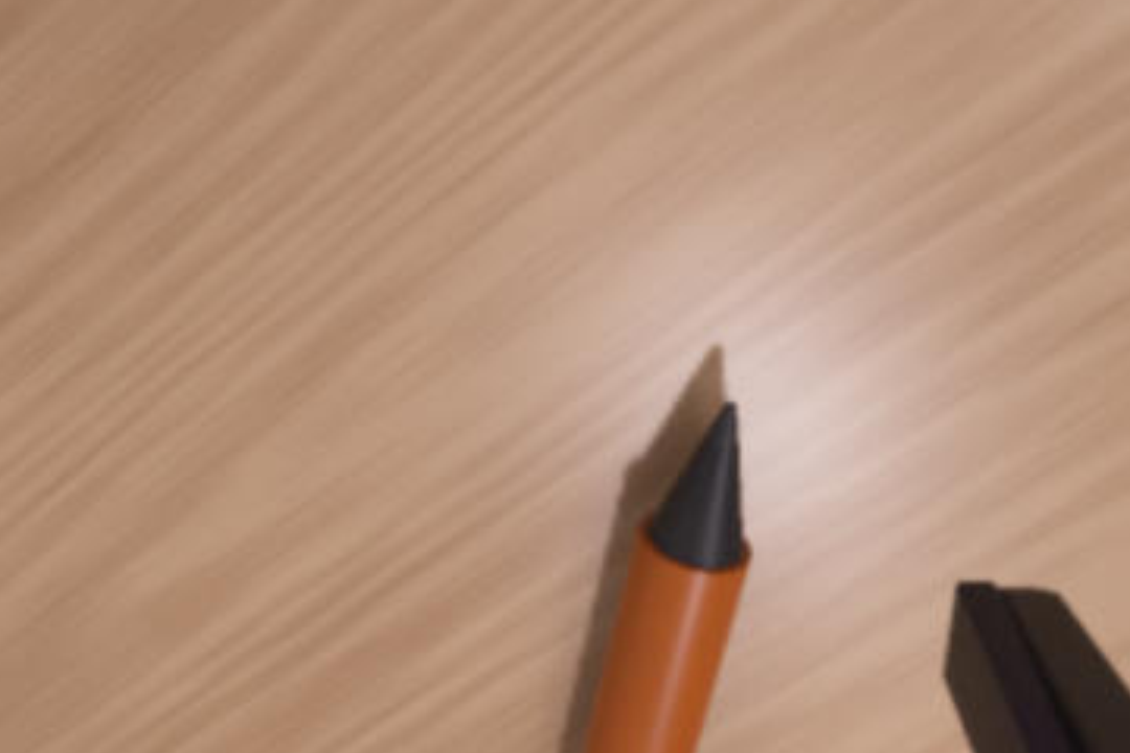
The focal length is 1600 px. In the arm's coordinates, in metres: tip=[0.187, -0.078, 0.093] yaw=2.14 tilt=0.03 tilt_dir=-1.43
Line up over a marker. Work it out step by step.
Marker: pixel (654, 698)
Spot straight below the gripper: (461, 41)
Offset right in the image ≈ 0.030 m
Offset up in the image ≈ -0.099 m
Image right, in the arm's axes = (cos(yaw), sin(yaw)) = (cos(2.14), sin(2.14)) = (-0.539, 0.842)
Image up, in the arm's axes = (-sin(yaw), cos(yaw)) = (-0.842, -0.539)
Move = offset right · image right + offset up · image up = 0.030 · (-0.539, 0.842) + (-0.099) · (-0.842, -0.539) = (0.067, 0.079) m
Goal = tip + move = (0.187, -0.078) + (0.067, 0.079) = (0.254, 0.001) m
Length of the move = √(0.067² + 0.079²) = 0.104 m
Lined up already (within 0.02 m)? 0.104 ≥ 0.02, so no
